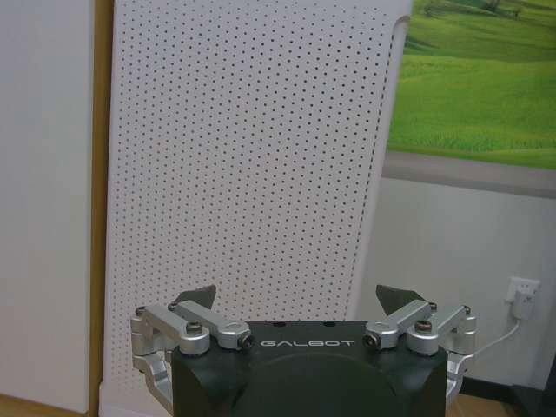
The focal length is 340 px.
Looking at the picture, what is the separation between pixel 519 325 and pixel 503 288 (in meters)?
0.135

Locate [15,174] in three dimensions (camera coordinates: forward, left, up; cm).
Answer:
(71.6, 55.4, 8.3)

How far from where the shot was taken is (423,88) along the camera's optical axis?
1.012 m

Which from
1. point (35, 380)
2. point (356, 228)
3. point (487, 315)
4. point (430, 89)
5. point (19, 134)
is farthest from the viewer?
point (487, 315)

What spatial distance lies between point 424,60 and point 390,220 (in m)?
0.488

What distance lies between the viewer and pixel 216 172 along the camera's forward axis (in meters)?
0.663

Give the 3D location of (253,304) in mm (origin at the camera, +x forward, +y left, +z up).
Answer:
(700, 51, -186)

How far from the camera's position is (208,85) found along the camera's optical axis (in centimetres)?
63.5

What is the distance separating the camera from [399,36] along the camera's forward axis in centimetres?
57.6

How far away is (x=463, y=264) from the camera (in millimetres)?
1085

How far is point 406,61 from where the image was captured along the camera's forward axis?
997mm

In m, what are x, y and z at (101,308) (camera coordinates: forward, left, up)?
(0.775, 0.402, -0.217)

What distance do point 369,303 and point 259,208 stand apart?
27.00 inches

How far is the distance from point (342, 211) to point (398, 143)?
529mm

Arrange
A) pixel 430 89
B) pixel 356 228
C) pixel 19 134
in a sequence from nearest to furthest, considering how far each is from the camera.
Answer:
pixel 356 228 < pixel 19 134 < pixel 430 89

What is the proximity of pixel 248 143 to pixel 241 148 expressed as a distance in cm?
1.7

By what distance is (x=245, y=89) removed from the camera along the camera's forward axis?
0.625 m

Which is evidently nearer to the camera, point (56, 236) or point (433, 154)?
point (56, 236)

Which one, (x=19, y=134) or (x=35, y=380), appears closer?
(x=19, y=134)

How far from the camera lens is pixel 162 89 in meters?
0.650

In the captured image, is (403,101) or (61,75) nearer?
(61,75)

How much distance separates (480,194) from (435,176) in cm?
14.5

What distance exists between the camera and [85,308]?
0.752 m
